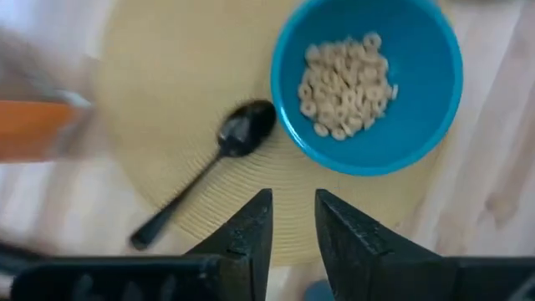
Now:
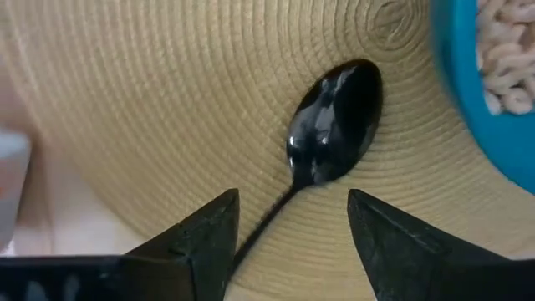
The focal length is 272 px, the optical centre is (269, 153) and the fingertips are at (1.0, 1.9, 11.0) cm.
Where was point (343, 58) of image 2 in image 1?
[257, 97]
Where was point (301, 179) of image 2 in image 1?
[224, 153]
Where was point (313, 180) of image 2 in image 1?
[230, 154]
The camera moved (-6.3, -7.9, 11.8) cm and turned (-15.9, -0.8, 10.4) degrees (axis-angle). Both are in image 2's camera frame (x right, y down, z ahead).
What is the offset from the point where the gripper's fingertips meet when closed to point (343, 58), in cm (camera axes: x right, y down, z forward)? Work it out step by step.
Match in image 1: (257, 97)
Lens distortion: small
Without the rotation = (257, 97) rotated by (15.9, 0.8, -10.4) degrees = (242, 15)
Disparity in x = 242 − 343 = -101 px
Pixels from centre = 242 − 269 = -27 px
Depth = (focal length × move right − pixels from centre × move ahead) ÷ disparity = (272 × (-6.3) − (-27) × 11.8) ÷ (-101) = (-1713.6 − (-318.6)) ÷ (-101) = -1395 ÷ (-101) = 13.8 cm
Right of the camera = (x − centre x) × depth ÷ focal length = (343 − 269) × 13.8 ÷ 272 = 3.8 cm
Down from the camera = (y − centre y) × depth ÷ focal length = (58 − 153) × 13.8 ÷ 272 = -4.8 cm
From the fingertips = (right, down, depth) − fingertips = (3.8, -4.8, 13.8) − (1.0, 1.9, 11.0) = (2.8, -6.7, 2.8) cm
Between the fingers? no
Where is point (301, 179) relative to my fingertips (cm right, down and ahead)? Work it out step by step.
Match in image 1: (224, 153)
Lens distortion: small
Without the rotation = (224, 153) rotated by (15.9, 0.8, -10.4) degrees = (220, 84)
Disparity in y = 84 − 179 = -95 px
Pixels from centre = 84 − 153 = -69 px
Depth = (focal length × move down − pixels from centre × move ahead) ÷ disparity = (272 × (-7.9) − (-69) × 11.8) ÷ (-95) = (-2148.8 − (-814.2)) ÷ (-95) = -1334.6 ÷ (-95) = 14.0 cm
Right of the camera = (x − centre x) × depth ÷ focal length = (301 − 269) × 14.0 ÷ 272 = 1.6 cm
Down from the camera = (y − centre y) × depth ÷ focal length = (179 − 153) × 14.0 ÷ 272 = 1.3 cm
From the fingertips = (right, down, depth) − fingertips = (1.6, 1.3, 14.0) − (1.0, 1.9, 11.0) = (0.6, -0.6, 3.0) cm
Between the fingers? no
